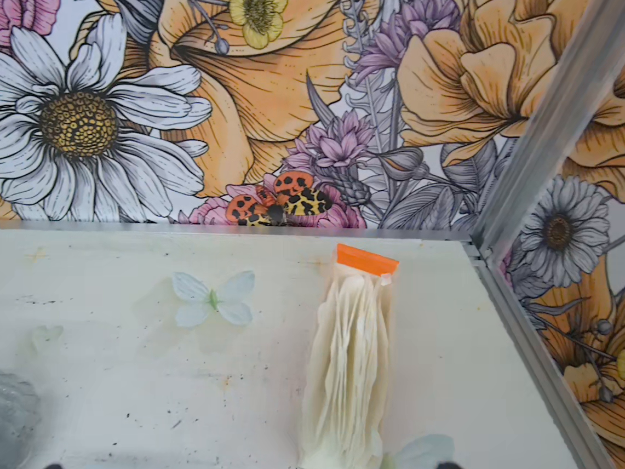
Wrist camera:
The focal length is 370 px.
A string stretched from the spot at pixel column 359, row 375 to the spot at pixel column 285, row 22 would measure 34 cm.
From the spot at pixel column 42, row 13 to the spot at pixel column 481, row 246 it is 60 cm.
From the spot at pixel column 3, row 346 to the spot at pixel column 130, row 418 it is 17 cm.
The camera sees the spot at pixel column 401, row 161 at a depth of 53 cm.
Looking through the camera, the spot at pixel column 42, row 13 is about 37 cm away.
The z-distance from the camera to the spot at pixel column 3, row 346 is 34 cm.
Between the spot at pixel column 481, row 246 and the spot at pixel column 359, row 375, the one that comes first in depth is the spot at pixel column 359, row 375.
